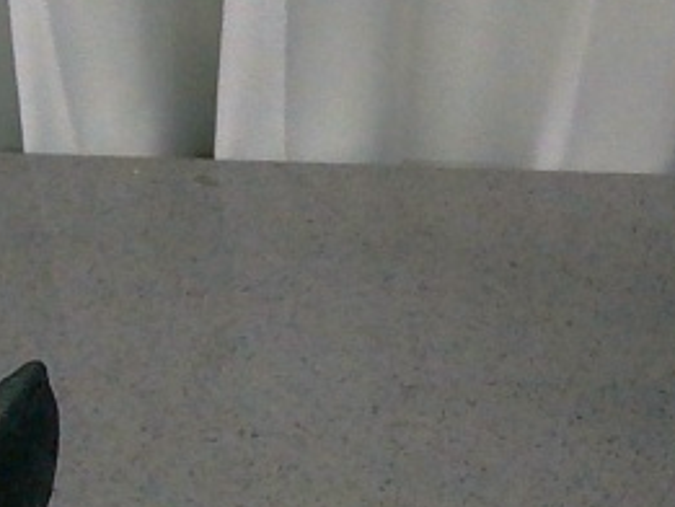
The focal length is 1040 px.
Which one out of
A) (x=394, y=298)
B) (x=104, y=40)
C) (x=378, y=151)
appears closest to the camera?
(x=394, y=298)

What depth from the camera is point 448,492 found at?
0.446 meters

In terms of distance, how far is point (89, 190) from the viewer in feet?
2.135

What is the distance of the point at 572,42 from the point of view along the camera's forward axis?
617 millimetres

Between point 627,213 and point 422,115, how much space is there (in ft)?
0.471

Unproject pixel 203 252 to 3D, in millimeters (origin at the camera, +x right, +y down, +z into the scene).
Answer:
(-76, -1, 594)

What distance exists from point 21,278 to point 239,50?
0.181 m

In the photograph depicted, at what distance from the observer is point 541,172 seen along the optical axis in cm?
67.6

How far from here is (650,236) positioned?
0.613 m

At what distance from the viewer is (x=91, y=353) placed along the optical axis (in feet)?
1.703

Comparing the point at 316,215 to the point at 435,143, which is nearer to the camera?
the point at 316,215

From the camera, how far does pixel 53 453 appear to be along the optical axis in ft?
0.340

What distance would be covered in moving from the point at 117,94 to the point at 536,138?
10.62 inches

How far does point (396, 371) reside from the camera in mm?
512

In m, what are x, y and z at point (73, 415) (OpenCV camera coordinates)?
(-0.121, 0.074, 0.484)

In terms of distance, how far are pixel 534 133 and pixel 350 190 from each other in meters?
0.126

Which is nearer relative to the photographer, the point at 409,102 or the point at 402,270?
the point at 402,270

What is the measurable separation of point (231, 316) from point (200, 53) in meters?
0.196

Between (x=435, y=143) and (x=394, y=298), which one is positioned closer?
(x=394, y=298)

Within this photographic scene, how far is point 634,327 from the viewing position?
0.540 m

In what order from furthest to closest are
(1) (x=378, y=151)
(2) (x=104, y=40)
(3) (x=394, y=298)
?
1. (1) (x=378, y=151)
2. (2) (x=104, y=40)
3. (3) (x=394, y=298)

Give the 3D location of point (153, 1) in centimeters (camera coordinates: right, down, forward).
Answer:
(-10.9, -15.0, 61.2)

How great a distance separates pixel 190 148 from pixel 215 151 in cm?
2.7
